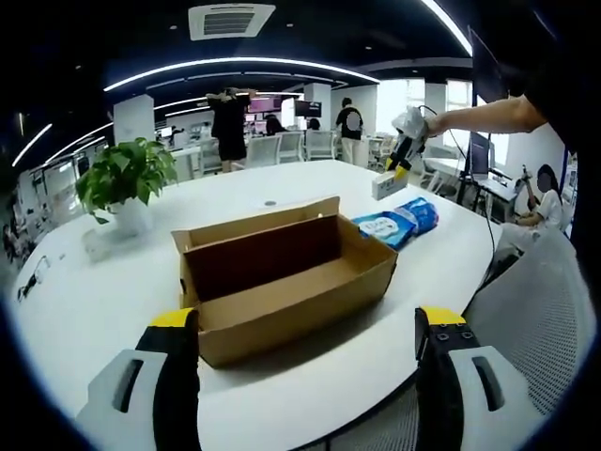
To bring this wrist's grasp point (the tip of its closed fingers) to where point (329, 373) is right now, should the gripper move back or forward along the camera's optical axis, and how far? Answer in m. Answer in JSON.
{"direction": "forward", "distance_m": 0.068}

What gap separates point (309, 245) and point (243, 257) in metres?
0.123

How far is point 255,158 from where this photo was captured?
212.1 centimetres

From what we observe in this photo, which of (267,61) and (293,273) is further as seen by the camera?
(267,61)

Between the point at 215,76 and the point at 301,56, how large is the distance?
235.9cm

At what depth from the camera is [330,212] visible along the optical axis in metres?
0.415

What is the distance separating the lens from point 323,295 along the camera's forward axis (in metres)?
0.208

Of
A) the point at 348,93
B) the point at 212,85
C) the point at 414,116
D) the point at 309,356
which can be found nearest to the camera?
the point at 309,356

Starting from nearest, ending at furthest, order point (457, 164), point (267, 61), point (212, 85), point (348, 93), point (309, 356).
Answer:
1. point (309, 356)
2. point (457, 164)
3. point (267, 61)
4. point (212, 85)
5. point (348, 93)

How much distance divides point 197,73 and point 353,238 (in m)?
5.632

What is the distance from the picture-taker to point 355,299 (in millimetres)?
249

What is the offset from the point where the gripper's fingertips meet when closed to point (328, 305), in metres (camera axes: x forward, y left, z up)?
(0.098, -0.027, -0.048)

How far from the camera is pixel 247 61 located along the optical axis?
10.794ft

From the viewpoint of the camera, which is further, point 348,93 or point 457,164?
point 348,93

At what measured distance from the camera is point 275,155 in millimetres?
2301

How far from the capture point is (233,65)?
11.602 ft

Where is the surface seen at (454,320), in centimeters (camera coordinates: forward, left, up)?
(7.5, -8.0, -5.3)

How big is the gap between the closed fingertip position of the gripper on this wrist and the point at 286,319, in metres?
0.094

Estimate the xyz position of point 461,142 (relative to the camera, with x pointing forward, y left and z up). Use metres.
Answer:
(3.357, -3.646, 1.916)

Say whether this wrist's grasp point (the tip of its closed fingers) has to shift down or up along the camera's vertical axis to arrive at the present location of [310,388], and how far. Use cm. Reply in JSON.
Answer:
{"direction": "down", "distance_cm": 14.5}

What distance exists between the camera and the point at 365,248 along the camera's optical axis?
0.325 metres

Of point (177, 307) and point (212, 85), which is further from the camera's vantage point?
point (212, 85)

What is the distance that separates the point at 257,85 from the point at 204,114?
2.024 metres

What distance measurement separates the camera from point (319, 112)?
147.32 inches

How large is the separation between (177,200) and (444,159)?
2.946 metres

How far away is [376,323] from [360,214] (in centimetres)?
37.1

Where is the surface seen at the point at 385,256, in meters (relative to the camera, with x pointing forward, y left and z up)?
(0.286, -0.119, -0.052)
